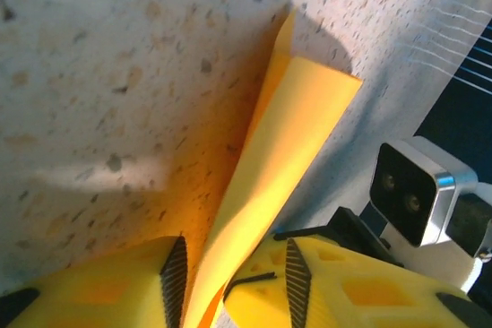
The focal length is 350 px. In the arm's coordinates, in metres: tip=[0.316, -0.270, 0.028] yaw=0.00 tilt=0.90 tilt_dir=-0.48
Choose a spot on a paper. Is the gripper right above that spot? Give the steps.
Paper: at (297, 121)
Spot straight below the gripper: (189, 211)
Error right in the image ~ 0.034 m
Error up in the image ~ 0.019 m
Image right, in the arm's axes = (cos(yaw), sin(yaw)) = (cos(0.00), sin(0.00)) = (1.000, 0.000)
Image up, in the arm's axes = (-sin(yaw), cos(yaw)) = (0.000, 1.000)
Move = error right * image right + error up * image up = 0.034 * (1.000, 0.000) + 0.019 * (0.000, 1.000) = (0.034, 0.019) m
Goal = tip + move = (0.316, -0.270) + (0.034, 0.019) = (0.350, -0.251) m
Length of the move = sqrt(0.034**2 + 0.019**2) = 0.039 m
Lined up (within 0.02 m)? 0.039 >= 0.02, so no
